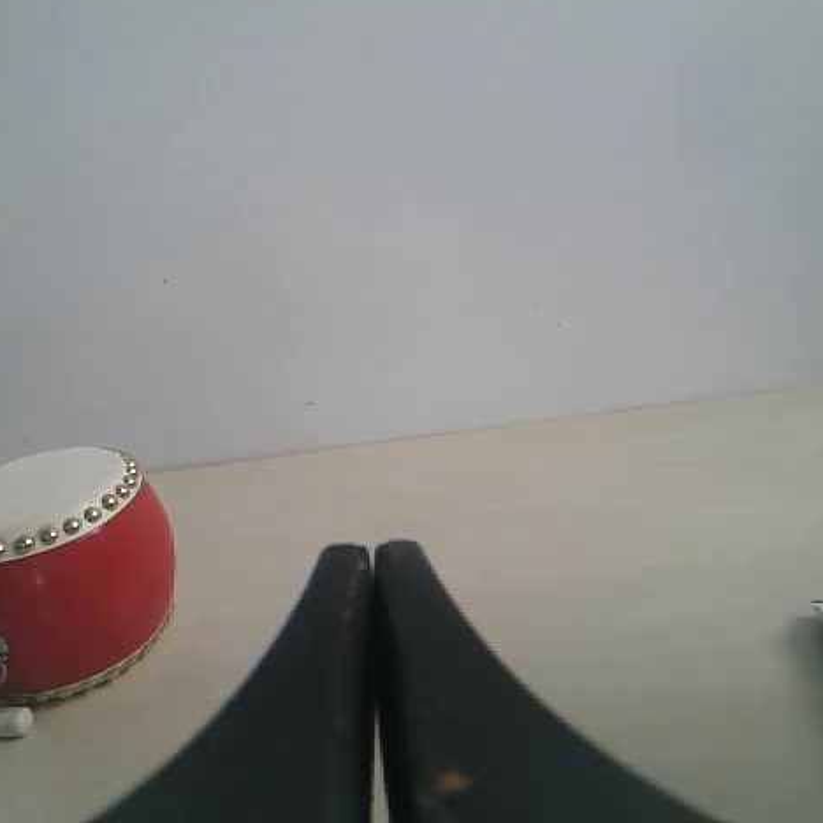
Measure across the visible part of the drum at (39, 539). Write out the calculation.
True size ≈ 14.1 cm
Endpoints: (12, 459), (89, 688)
Size in the image = √((89 − 12)² + (688 − 459)²) = 242 px
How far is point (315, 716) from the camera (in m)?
0.08
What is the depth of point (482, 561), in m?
0.54
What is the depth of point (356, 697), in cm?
8.3
